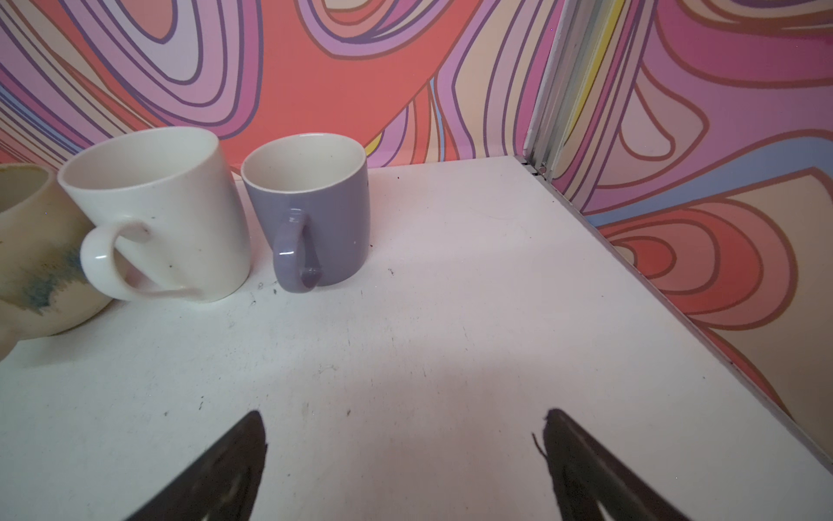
1. The mug at pixel (305, 174) sits on which side of the fingers, left or right? Use a full sentence.
Compared with the jaws, the mug at pixel (305, 174) is off to the left.
2. For the tool to point directly at the mug at pixel (305, 174), does it move up or down in the camera picture? Use a full sentence.
In the wrist camera frame, the gripper points at the mug at pixel (305, 174) by going up.
3. Along the line the hand is pointing, how far ahead of the fingertips does the mug at pixel (305, 174) lie? Round it. Use a full sentence.
Along where the gripper points, the separation between its tips and the mug at pixel (305, 174) is 8 inches.
